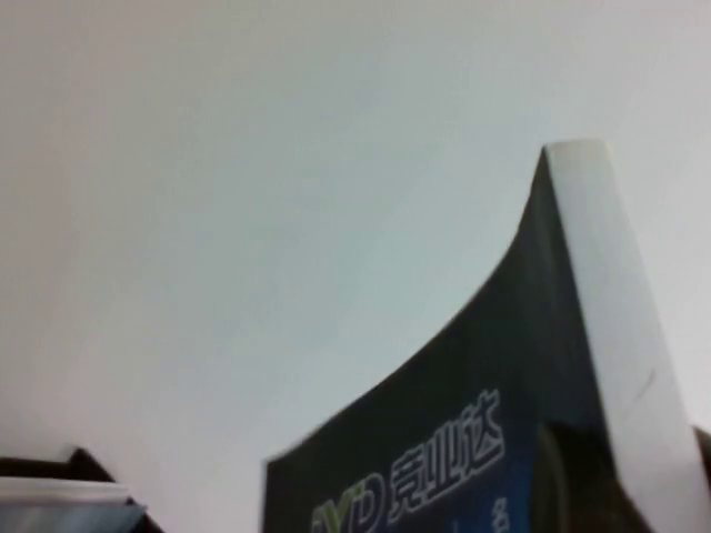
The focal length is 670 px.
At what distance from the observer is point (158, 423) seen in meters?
0.478

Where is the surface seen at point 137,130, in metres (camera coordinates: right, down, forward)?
(-0.142, -0.098, 0.457)

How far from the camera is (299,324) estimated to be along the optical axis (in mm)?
478

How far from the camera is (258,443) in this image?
0.483 metres

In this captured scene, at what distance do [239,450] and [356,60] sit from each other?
0.940 feet

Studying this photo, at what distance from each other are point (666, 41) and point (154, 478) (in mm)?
476

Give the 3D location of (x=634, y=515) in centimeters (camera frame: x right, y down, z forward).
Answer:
(3.4, 2.9, 8.1)

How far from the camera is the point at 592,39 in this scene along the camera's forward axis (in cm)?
47.3

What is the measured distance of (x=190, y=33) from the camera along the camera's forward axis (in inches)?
17.85

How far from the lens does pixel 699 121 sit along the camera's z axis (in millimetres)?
483

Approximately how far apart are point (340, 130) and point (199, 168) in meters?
0.101

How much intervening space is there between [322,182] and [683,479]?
38.7cm

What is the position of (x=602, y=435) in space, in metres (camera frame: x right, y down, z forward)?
(0.037, 0.024, 0.099)

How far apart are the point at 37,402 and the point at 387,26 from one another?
1.168 ft

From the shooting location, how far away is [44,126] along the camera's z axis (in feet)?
1.486

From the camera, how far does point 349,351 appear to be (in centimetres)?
48.2

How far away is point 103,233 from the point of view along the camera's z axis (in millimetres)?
463

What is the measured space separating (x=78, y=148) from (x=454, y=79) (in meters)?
0.261
